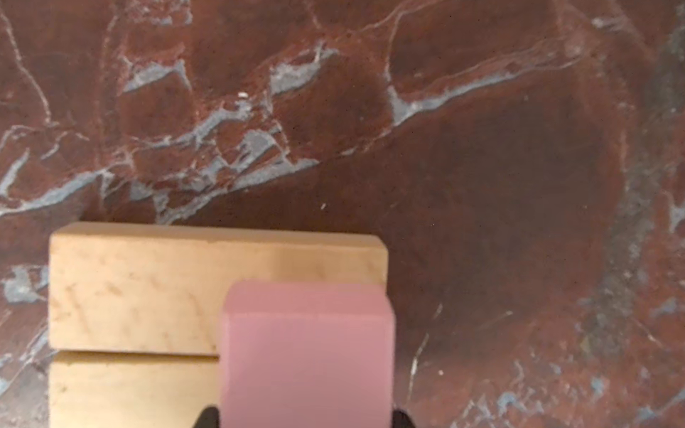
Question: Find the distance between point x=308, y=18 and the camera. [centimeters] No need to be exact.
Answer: About 11 centimeters.

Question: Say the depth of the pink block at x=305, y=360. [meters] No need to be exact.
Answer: About 0.08 meters.

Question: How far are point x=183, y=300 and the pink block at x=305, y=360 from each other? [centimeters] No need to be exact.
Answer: About 4 centimeters.

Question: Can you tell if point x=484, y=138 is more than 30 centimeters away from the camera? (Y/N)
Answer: N.

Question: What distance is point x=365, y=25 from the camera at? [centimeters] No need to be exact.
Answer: About 12 centimeters.

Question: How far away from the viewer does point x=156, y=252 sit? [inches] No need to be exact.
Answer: About 4 inches.

